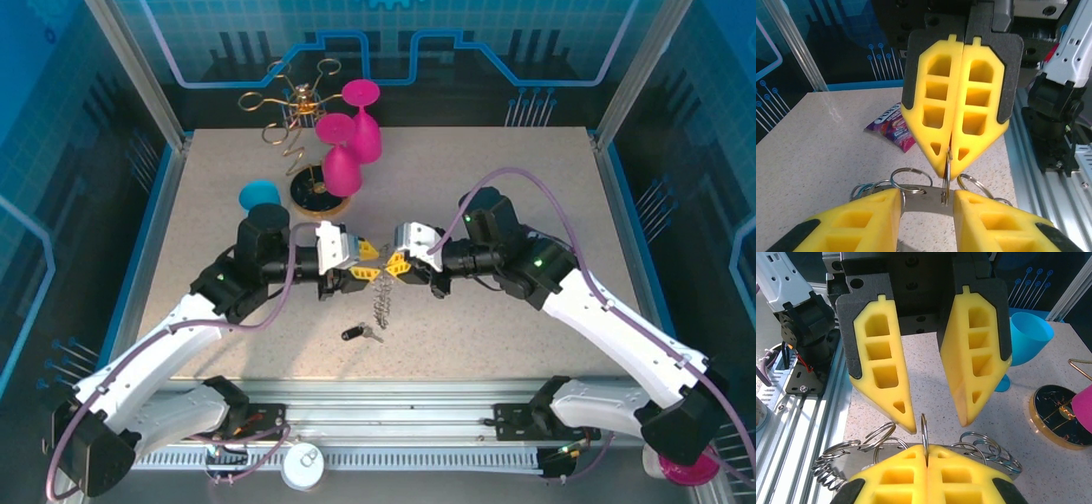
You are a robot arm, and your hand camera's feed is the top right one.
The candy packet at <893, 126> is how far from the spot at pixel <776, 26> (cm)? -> 54.7cm
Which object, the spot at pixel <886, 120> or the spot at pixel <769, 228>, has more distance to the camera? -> the spot at pixel <886, 120>
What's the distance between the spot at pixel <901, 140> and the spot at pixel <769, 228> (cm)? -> 31.5cm
